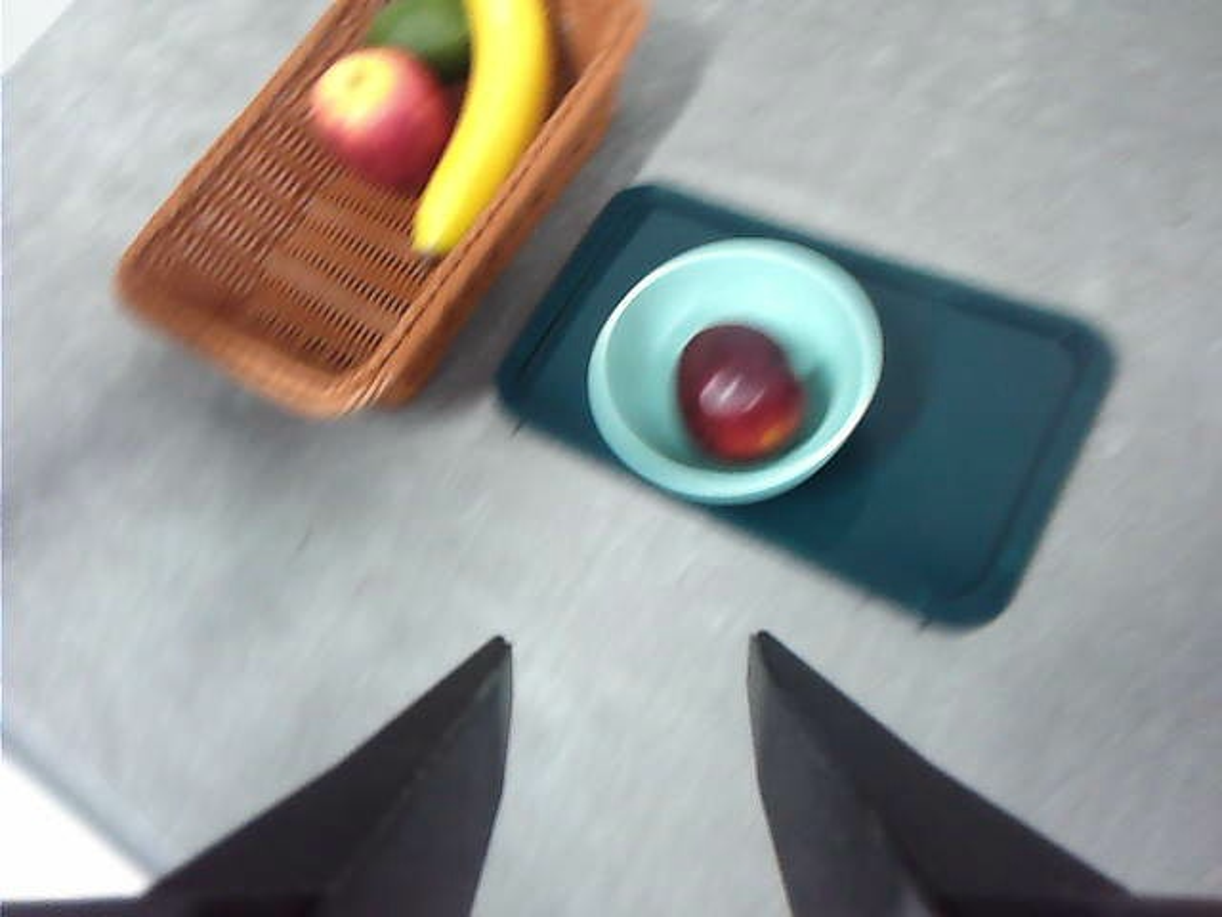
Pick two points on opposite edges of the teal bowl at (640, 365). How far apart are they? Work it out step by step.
Real size ≈ 11.7 cm
Edge pixels: (646, 278), (827, 459)
Size in the image = √((827 - 646)² + (459 - 278)²) = 256 px
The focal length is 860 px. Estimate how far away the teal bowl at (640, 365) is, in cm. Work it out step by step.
Distance = focal length · real size / size in the image = 860 · 11.7 / 256 = 39.3 cm
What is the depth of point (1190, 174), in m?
0.421
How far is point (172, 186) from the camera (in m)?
0.574
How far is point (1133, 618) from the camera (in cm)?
34.7
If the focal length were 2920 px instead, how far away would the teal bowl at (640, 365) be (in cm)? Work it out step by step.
Distance = focal length · real size / size in the image = 2920 · 11.7 / 256 = 133.5 cm
